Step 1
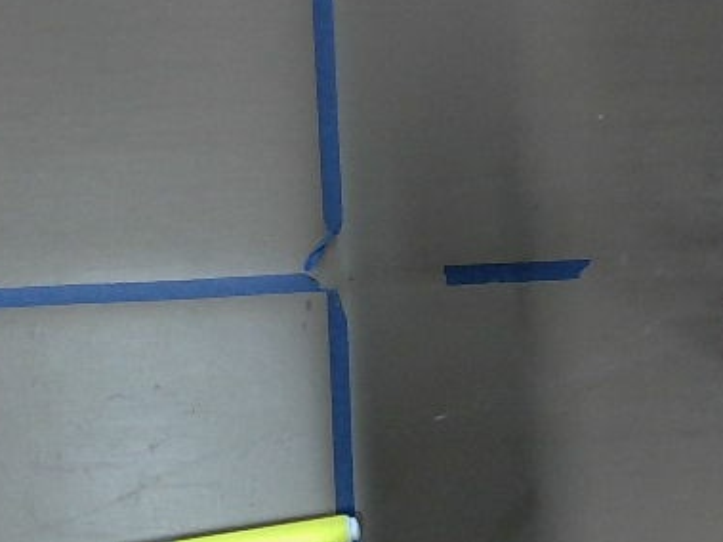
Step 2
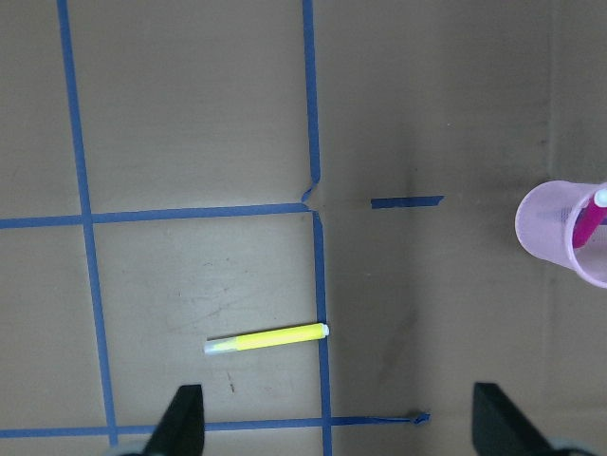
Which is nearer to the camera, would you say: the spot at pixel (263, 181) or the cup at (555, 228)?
The cup at (555, 228)
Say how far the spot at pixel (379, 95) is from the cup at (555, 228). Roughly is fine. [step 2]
Approximately 20 cm
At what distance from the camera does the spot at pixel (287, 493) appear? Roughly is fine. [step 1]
Approximately 46 cm
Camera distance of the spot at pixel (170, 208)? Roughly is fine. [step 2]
Approximately 46 cm
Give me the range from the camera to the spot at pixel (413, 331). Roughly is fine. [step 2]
Approximately 47 cm
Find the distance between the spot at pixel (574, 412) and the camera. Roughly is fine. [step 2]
Approximately 48 cm
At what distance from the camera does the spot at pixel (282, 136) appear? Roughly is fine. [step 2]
Approximately 45 cm
